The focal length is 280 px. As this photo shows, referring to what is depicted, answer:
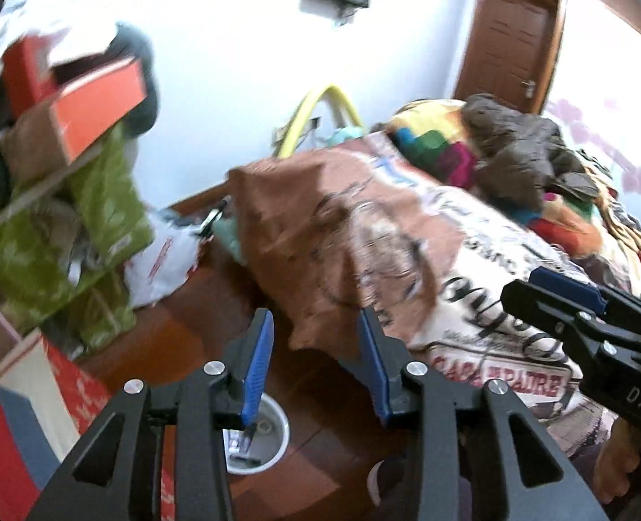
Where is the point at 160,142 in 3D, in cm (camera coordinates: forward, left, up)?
(81.6, 58.4, 42.2)

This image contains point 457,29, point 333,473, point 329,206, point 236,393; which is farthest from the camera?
point 457,29

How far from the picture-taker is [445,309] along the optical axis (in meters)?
0.379

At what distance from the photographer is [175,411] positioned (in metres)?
0.062

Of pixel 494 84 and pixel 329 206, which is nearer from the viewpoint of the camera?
pixel 329 206

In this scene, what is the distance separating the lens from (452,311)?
1.244 feet

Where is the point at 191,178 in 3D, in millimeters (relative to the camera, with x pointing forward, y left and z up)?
(1023, 533, 335)

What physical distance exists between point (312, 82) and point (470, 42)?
2190mm

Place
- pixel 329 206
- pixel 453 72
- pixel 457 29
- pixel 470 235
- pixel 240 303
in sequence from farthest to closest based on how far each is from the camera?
pixel 453 72 > pixel 457 29 > pixel 240 303 > pixel 470 235 > pixel 329 206

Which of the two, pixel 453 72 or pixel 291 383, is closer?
pixel 291 383

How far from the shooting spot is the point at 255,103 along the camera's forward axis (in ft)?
3.333

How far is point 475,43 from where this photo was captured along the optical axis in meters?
1.816

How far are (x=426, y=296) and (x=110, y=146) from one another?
58.6 centimetres

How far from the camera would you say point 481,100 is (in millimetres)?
723

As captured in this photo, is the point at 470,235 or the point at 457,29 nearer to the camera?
the point at 470,235

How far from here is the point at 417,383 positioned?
70 mm

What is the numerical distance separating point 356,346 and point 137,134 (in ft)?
2.782

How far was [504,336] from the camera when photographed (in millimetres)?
353

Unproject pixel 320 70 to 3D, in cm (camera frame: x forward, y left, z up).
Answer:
(113.2, -0.4, 93.3)

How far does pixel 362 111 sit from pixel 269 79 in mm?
787

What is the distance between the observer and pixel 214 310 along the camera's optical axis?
2.668 ft

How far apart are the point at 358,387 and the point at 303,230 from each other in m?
0.497

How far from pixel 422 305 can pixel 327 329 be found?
6.05 inches
